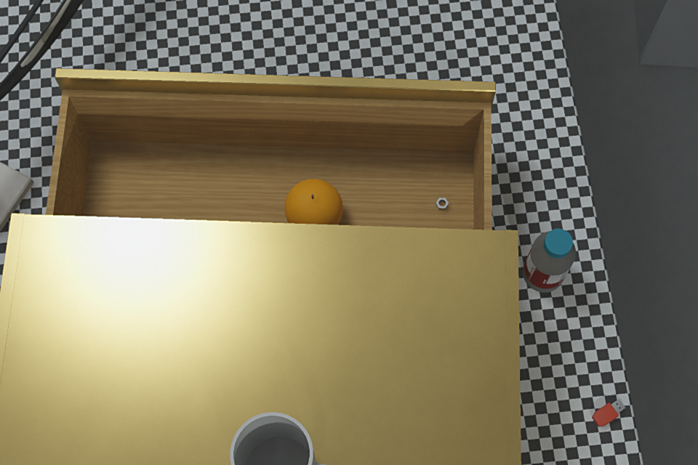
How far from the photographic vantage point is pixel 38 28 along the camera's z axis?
1.46 m

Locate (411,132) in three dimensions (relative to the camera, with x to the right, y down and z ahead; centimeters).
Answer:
(7.3, -11.7, 133.6)

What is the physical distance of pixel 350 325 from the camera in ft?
3.75

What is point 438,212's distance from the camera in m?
1.36

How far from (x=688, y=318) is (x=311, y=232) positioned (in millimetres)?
1192

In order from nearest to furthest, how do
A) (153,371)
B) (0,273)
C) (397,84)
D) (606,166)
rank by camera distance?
(153,371) < (397,84) < (0,273) < (606,166)

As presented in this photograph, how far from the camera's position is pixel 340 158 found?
1.38 meters

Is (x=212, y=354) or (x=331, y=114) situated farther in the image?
(x=331, y=114)

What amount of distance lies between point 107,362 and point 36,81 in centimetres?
46.8

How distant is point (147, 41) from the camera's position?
1.46 meters

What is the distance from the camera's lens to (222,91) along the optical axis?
1273 millimetres

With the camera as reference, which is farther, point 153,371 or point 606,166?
point 606,166

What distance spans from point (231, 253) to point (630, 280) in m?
1.20

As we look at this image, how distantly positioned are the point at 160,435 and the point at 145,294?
0.14 m

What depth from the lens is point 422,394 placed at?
1.12 meters

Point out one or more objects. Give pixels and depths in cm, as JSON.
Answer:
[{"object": "plug", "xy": [608, 413], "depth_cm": 128.3}]

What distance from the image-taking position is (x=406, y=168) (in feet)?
4.52

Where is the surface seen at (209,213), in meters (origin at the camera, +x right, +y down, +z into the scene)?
(-0.166, -0.022, 1.359)
